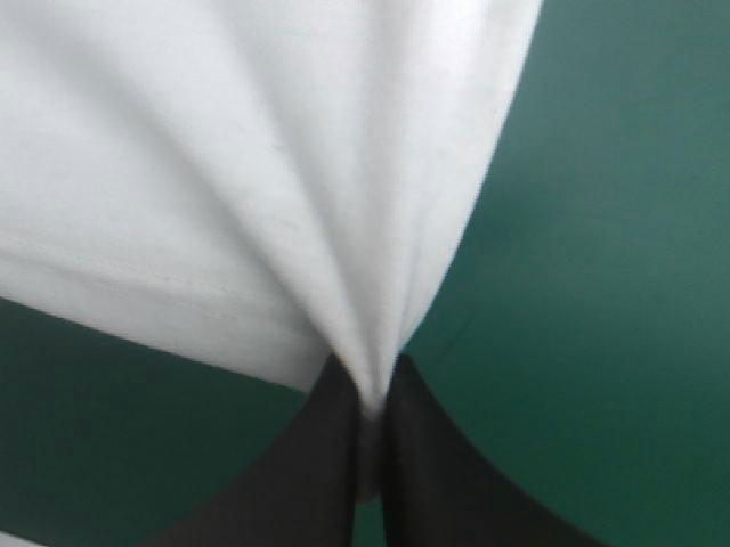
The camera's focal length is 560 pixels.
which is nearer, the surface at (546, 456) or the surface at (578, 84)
the surface at (578, 84)
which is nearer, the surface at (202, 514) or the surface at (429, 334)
the surface at (202, 514)
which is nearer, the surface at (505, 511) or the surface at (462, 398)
the surface at (505, 511)
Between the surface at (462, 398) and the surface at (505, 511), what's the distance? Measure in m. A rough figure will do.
0.12m
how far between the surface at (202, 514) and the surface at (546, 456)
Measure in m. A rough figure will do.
0.15m
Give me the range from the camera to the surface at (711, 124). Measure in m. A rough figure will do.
0.16m
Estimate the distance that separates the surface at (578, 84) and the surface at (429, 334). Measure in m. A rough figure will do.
0.09m
